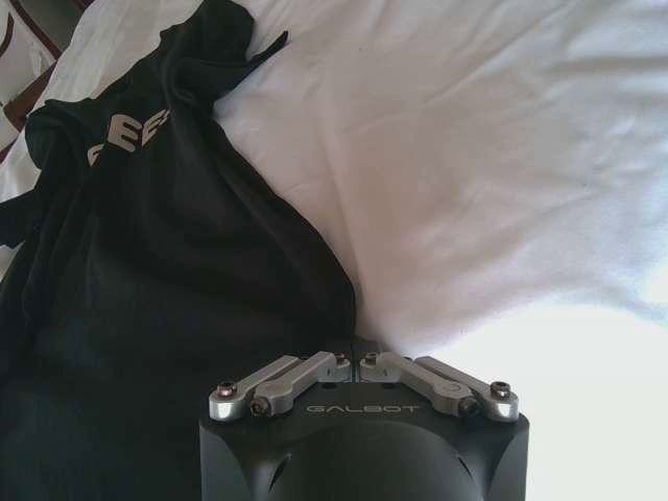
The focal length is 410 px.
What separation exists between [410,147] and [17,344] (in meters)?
0.38

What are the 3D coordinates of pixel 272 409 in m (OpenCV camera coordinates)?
(-0.016, 0.044, 0.115)

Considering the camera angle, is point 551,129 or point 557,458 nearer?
point 557,458

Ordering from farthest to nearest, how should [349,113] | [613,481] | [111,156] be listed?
[111,156] > [349,113] > [613,481]

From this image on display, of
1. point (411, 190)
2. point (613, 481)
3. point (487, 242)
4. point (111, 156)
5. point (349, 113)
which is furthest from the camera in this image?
point (111, 156)

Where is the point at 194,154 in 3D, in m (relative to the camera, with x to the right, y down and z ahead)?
(-0.117, -0.087, 0.356)

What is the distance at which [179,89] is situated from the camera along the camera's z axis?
1.326 feet

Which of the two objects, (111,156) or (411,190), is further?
(111,156)

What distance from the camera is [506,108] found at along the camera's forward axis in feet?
0.77

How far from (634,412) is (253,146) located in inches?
12.25

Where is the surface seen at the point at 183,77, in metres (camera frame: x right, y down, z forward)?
(-0.152, -0.186, 0.427)

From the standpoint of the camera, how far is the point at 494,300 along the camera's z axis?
191 millimetres

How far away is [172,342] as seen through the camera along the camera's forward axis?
0.910 ft

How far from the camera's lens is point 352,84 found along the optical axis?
12.53 inches

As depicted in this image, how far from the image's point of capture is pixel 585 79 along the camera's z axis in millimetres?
213

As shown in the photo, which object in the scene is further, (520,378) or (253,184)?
(253,184)

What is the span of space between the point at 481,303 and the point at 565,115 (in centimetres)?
11.1

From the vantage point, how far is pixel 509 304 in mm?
187

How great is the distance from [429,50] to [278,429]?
0.913 ft

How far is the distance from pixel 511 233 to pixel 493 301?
0.119 ft

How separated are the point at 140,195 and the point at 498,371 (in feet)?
1.15

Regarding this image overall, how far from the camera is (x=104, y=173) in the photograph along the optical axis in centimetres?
45.8

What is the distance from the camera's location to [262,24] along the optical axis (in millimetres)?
497
